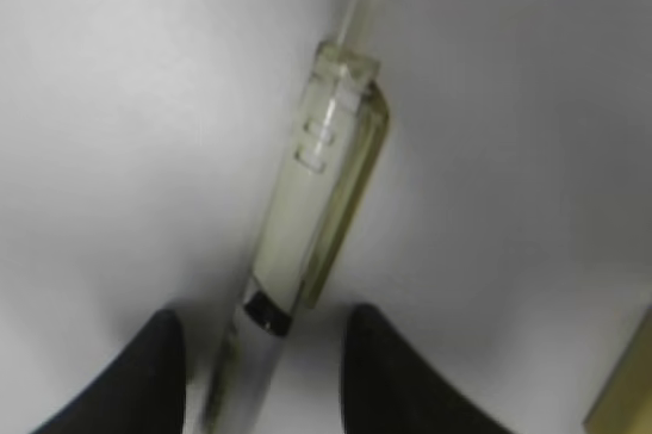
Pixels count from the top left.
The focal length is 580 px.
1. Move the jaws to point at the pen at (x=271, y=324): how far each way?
0.0 inches right, 0.5 inches up
